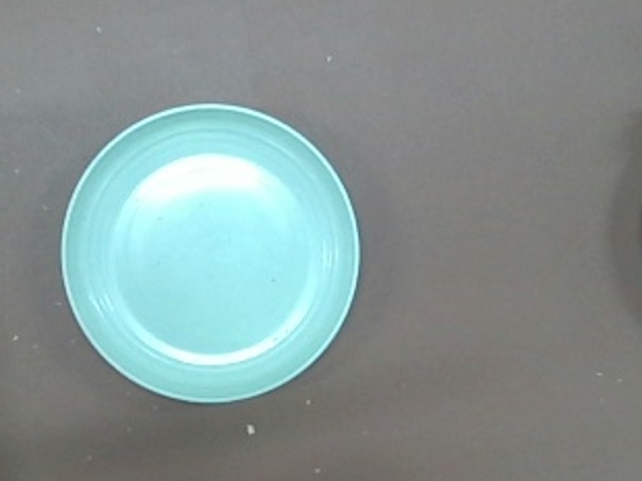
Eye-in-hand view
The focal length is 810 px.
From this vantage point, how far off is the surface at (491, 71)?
0.58 m

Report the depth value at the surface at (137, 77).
0.55 m

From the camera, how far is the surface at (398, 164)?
0.58 m

